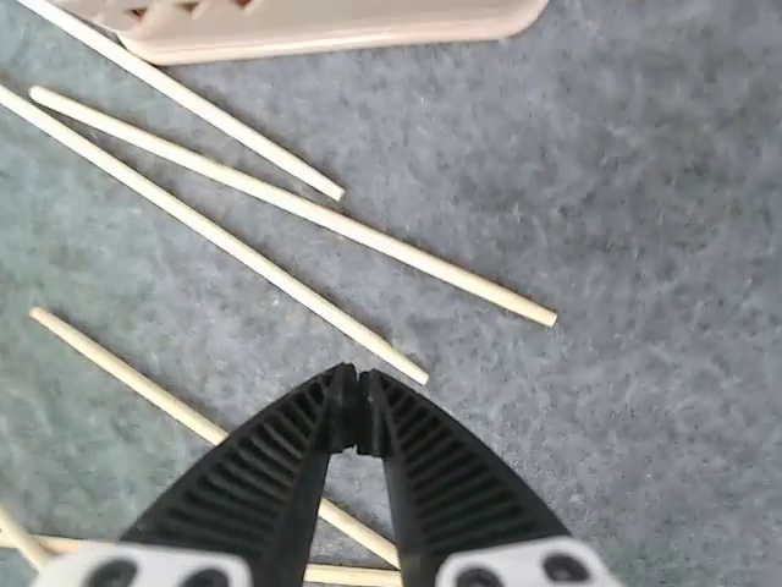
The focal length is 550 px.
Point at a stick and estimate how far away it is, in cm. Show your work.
Position in the image: (242, 182)
Edge pixels: (31, 89), (555, 319)
Size in the image = √((555 − 31)² + (319 − 89)²) = 572 px
Physical size ≈ 19.6 cm
Depth = focal length × physical size ÷ size in the image = 550 × 19.6 ÷ 572 = 18.8 cm
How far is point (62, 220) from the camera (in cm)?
19.8
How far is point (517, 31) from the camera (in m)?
0.167
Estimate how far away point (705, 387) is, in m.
0.171
